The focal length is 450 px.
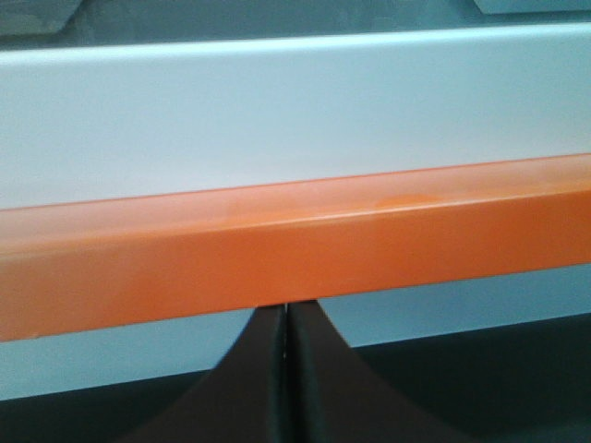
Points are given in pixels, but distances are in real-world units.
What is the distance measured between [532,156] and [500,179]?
23 millimetres

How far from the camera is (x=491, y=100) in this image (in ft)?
0.408

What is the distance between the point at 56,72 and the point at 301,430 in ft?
0.302

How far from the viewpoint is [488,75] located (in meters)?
0.121

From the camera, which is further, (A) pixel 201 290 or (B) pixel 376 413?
(A) pixel 201 290

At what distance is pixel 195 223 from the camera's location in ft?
0.337

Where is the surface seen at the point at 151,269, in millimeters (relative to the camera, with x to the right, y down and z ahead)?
(-30, 15, 101)

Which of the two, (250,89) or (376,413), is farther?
(250,89)

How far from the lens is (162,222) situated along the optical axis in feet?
0.340

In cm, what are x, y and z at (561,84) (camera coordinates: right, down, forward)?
(7.5, -3.2, 12.5)

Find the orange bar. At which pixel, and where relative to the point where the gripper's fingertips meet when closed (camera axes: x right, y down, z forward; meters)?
[278,268], offset (-0.002, -0.015, -0.017)

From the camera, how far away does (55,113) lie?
4.31 inches

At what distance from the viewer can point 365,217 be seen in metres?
0.106

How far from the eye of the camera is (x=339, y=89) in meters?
0.116

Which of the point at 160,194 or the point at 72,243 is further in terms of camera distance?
the point at 160,194

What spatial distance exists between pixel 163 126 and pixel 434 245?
72 mm

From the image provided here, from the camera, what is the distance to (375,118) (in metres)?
0.122
